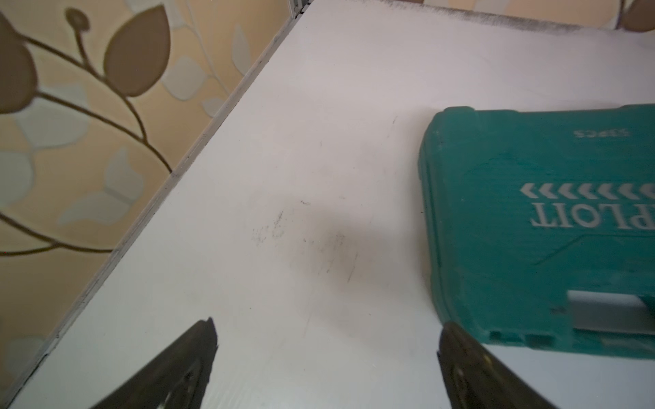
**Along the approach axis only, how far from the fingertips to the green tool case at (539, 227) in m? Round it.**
0.08 meters

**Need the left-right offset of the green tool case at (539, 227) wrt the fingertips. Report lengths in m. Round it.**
0.16 meters right

